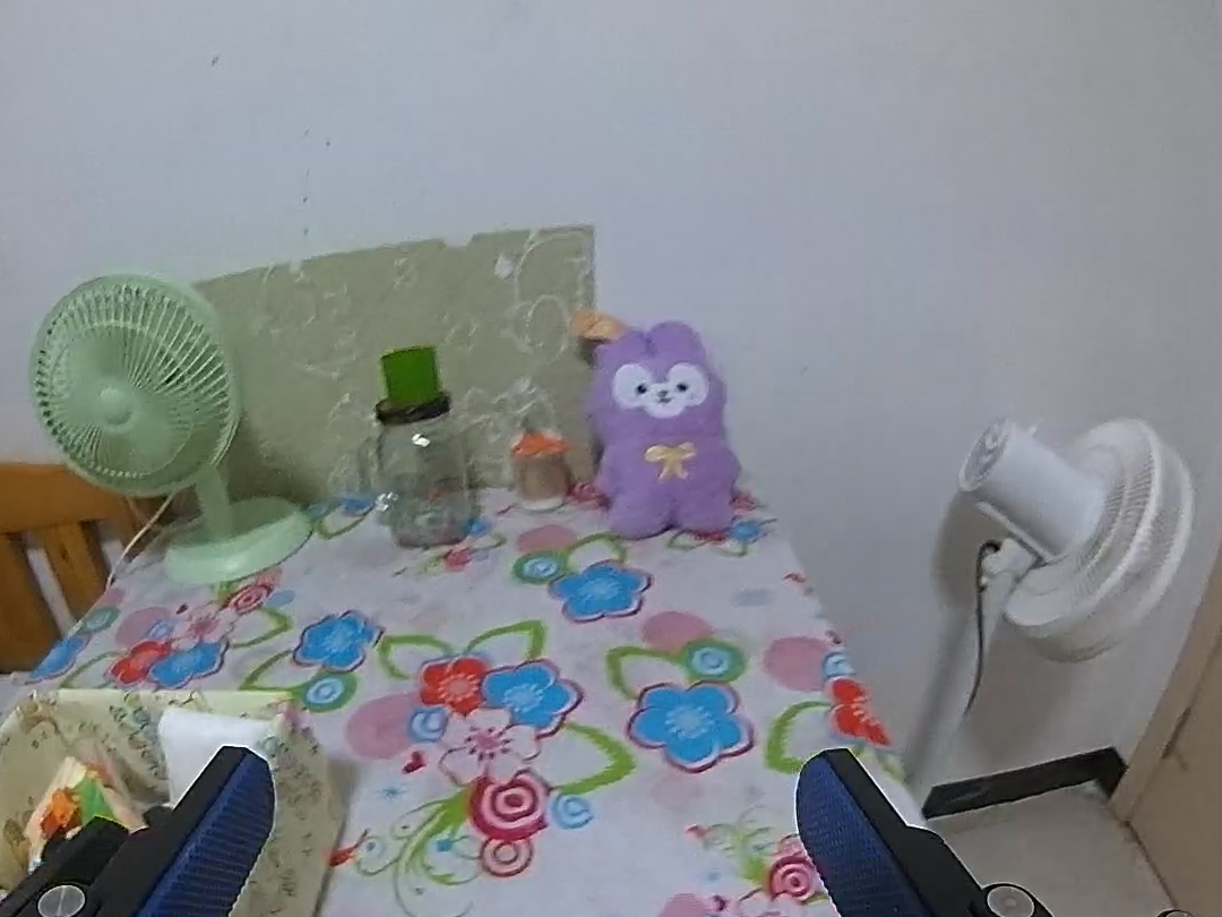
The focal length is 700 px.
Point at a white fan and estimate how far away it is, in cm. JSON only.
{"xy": [1094, 516], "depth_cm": 56.3}
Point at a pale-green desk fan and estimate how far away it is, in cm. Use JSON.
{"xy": [132, 368], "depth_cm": 50.9}
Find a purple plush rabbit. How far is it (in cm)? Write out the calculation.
Position in the image: (667, 470)
Endpoints: (598, 436), (723, 424)
Size in the image = √((723 − 598)² + (436 − 424)²) = 126 px
Real size ≈ 12.3 cm
Distance = focal length × real size / size in the image = 700 × 12.3 / 126 = 68.3 cm
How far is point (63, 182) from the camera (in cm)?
61.4
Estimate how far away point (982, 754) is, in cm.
102.5
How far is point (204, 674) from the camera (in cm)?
52.9
